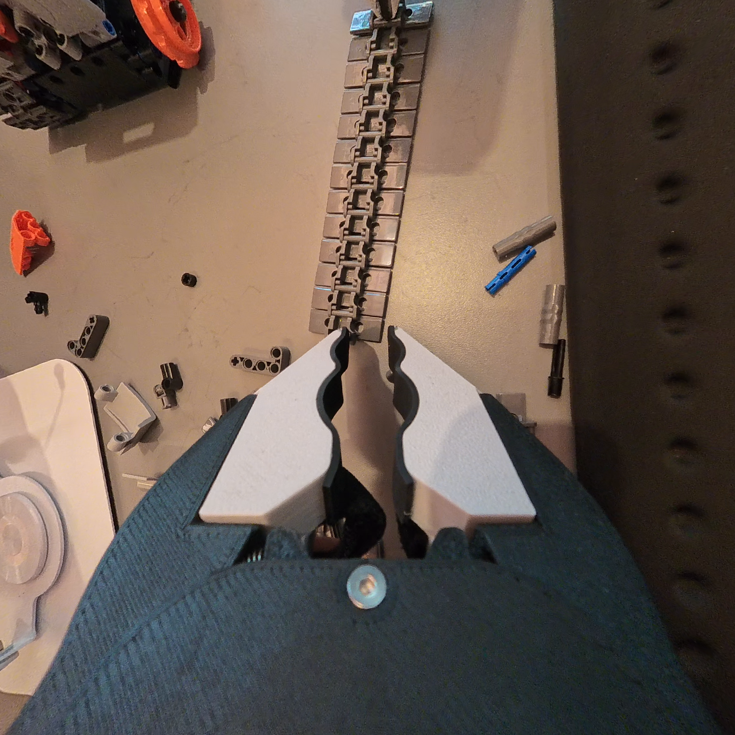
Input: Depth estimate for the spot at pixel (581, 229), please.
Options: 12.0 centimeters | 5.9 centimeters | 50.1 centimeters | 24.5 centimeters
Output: 12.0 centimeters
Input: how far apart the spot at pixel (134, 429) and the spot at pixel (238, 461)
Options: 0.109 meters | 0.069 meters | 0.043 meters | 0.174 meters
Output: 0.174 meters
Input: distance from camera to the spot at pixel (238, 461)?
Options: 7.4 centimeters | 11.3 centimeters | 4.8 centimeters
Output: 7.4 centimeters
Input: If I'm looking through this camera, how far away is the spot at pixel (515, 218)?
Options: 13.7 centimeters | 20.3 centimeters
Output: 13.7 centimeters
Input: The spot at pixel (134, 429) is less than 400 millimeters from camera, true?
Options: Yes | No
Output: Yes
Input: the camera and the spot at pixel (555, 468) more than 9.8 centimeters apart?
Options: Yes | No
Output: No
